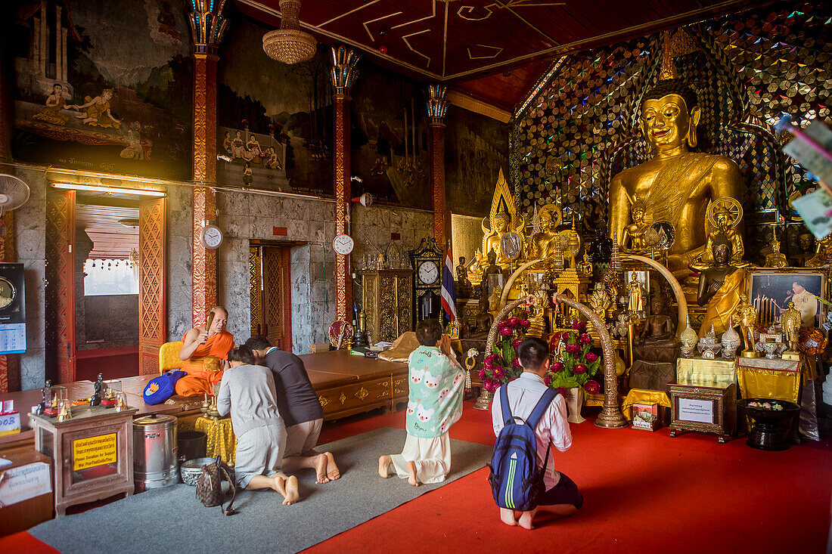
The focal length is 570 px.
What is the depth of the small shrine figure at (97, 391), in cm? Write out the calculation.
Opposite edges: (101, 373), (94, 406)
True span ~ 24.4 cm
Apparent span = sqrt((101 - 94)**2 + (406 - 373)**2) = 34 px
Depth = focal length * true span / apparent span = 570 * 24.4 / 34 = 409.1 cm
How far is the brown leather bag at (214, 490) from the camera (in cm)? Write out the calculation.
Opposite edges: (219, 455), (230, 515)
True span ~ 39.6 cm
Apparent span = sqrt((230 - 219)**2 + (515 - 455)**2) = 61 px
Depth = focal length * true span / apparent span = 570 * 39.6 / 61 = 370.0 cm
